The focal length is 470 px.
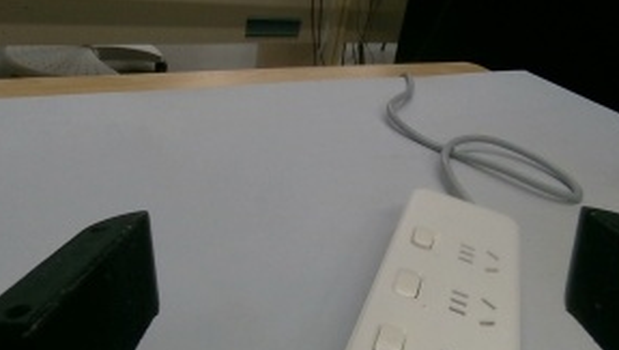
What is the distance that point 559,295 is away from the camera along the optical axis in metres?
0.28

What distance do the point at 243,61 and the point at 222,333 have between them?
216.3 cm

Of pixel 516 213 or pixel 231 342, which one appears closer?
pixel 231 342

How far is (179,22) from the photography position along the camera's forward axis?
1.46m

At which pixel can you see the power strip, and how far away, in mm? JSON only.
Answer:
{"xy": [437, 331], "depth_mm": 201}

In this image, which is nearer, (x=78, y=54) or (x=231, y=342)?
(x=231, y=342)

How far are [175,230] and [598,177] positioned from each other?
15.60 inches

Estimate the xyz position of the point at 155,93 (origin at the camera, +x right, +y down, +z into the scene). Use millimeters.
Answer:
(-143, -76, 440)

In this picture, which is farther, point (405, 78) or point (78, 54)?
point (78, 54)

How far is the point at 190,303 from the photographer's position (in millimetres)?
229

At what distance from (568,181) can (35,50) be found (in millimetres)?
1909

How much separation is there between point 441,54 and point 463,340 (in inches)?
54.69

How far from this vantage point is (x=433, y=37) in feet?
4.90

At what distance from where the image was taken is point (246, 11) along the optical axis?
1.54 metres

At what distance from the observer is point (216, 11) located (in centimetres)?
149.6

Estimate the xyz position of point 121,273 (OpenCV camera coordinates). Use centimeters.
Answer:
(-3.4, 1.8, 8.3)

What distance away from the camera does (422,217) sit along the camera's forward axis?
28.0cm

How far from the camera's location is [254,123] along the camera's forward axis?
42.1 cm
